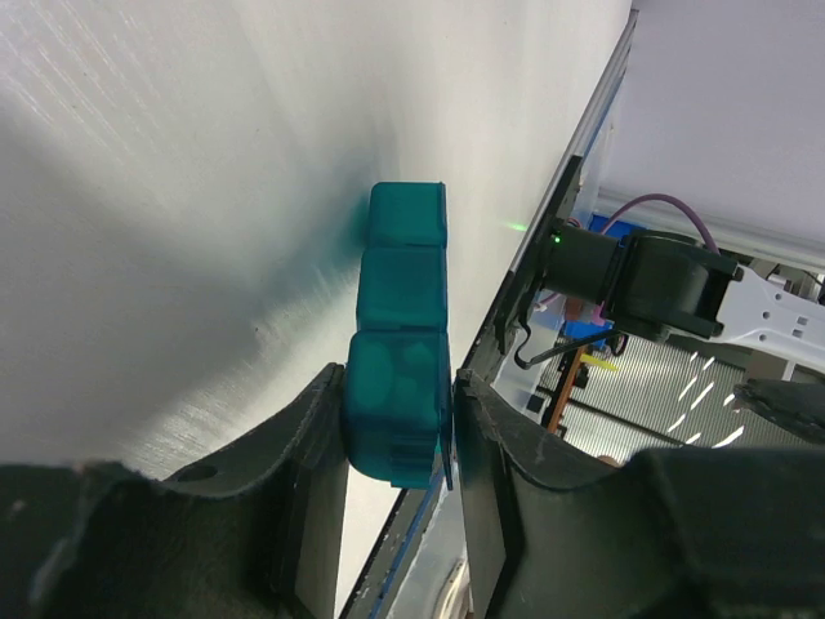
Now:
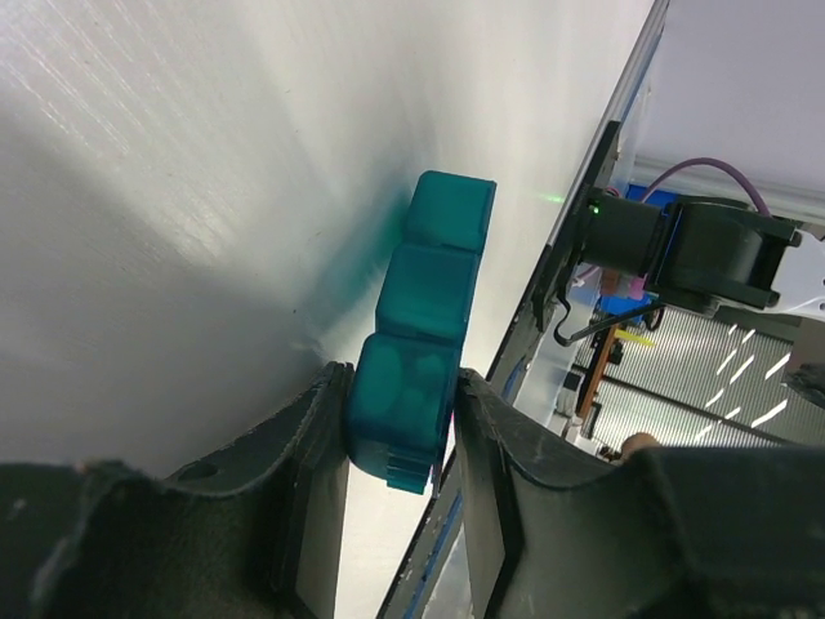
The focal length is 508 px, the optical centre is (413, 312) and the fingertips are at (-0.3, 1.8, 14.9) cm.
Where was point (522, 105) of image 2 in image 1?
[484, 136]
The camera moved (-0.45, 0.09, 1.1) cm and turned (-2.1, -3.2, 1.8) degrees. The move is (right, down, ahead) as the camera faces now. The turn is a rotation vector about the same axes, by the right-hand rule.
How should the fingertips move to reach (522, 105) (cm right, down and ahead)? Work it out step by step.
In image 1: (484, 136)
Lens distortion: small
Corrected for the turn = (484, 136) rotated by (2.1, 3.2, -1.8) degrees = (508, 110)
Parallax in x = 508 − 522 = -14 px
Pixels from centre = 508 − 413 = 95 px
Depth = (focal length × move right − pixels from centre × move ahead) / parallax = (508 × (-0.45) − 95 × 1.1) / (-14) = (-228.6 − 104.5) / (-14) = -333.1 / (-14) = 23.8 cm
Right of the camera = (x − centre x) × depth / focal length = (522 − 413) × 23.8 / 508 = 5.1 cm
Down from the camera = (y − centre y) × depth / focal length = (105 − 312) × 23.8 / 508 = -9.7 cm
Offset = (right, down, depth) − fingertips = (5.1, -9.7, 23.8) − (-0.3, 1.8, 14.9) = (5.4, -11.5, 8.9) cm
Between the fingers? no
